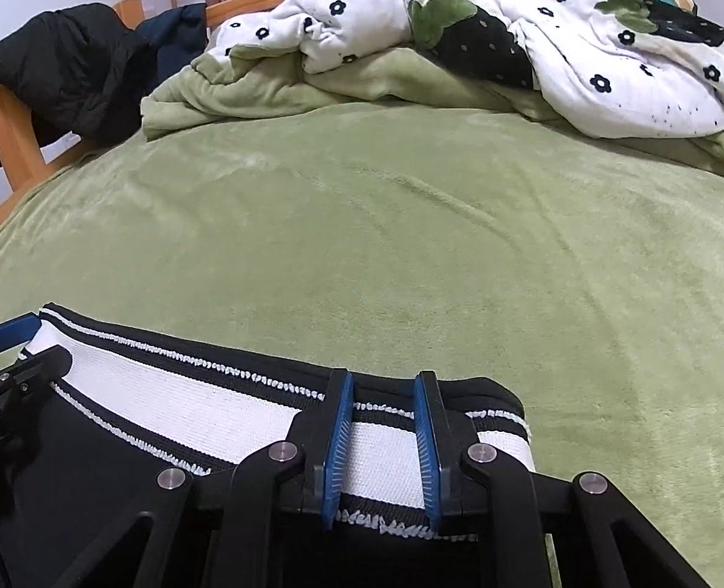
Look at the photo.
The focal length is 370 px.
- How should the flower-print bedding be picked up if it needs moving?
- Gather a fold and lift gently.
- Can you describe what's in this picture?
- A gripper with blue-lined jaws is at a black garment with a white striped band on a bed with a green cover, with a flower-print quilt and dark clothing farther back.
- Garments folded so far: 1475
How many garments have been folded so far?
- 1475 garments
- Q: distance between the rumpled flower-print quilt at pixel [586, 59] and the waistband at pixel [236, 410]? Measure in m. Answer in JSON.
- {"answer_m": 0.492}
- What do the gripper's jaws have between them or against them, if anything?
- The jaws in the middle are at the white striped band of the black fabric, which shows between them.
- What depth does the camera see the surface at [95, 205] at? Measure in m. Answer in JSON.
- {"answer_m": 0.409}
